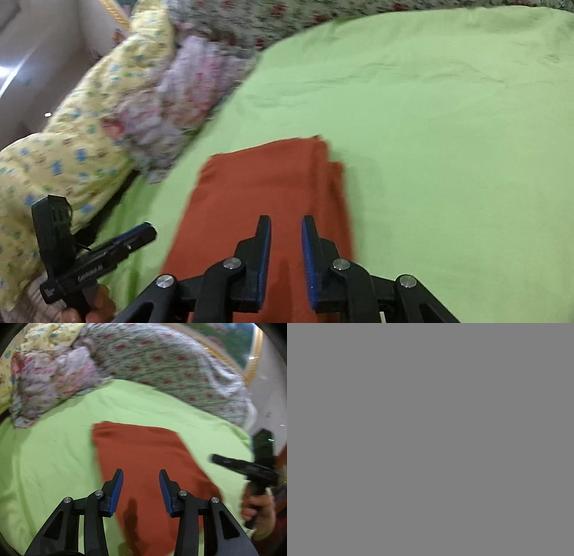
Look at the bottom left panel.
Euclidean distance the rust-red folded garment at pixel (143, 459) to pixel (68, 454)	16.5 centimeters
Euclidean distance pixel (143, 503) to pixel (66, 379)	41.0 centimeters
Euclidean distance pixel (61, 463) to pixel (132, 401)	34.0 centimeters
